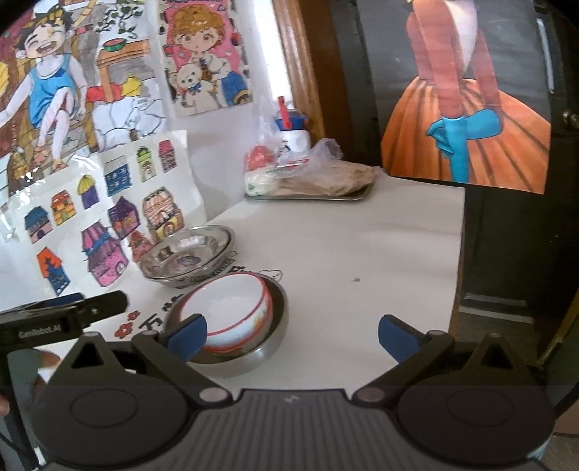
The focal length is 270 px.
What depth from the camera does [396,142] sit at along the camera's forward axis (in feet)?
2.628

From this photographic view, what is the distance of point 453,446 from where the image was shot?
3.4 cm

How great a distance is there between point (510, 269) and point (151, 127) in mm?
1222

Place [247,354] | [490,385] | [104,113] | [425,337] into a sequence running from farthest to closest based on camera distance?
[104,113]
[247,354]
[425,337]
[490,385]

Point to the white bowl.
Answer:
(232, 312)

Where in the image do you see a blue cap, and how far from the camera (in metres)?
[294, 123], 0.632 metres

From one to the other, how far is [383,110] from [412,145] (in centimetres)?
15.0

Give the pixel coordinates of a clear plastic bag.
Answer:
(318, 174)

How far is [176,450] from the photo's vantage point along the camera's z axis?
1.40 inches

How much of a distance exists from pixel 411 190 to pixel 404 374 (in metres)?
0.549

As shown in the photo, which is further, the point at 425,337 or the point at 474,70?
the point at 474,70

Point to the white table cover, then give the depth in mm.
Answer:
[362,261], 359 mm

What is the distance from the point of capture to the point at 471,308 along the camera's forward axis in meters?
0.950

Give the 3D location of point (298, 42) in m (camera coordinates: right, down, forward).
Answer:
(0.017, -0.555, 0.555)

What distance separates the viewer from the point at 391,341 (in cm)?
10.9

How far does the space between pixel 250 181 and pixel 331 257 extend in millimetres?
319

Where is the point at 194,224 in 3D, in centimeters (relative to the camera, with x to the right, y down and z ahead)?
(-21.0, -5.9, 55.0)

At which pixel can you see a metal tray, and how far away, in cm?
(308, 196), 56.9 cm

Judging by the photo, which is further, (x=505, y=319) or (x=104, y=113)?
(x=505, y=319)

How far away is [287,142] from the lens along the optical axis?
633 millimetres

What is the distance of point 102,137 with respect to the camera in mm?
346

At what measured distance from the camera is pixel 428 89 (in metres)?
0.638

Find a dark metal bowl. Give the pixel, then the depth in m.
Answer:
(268,348), 0.211 m
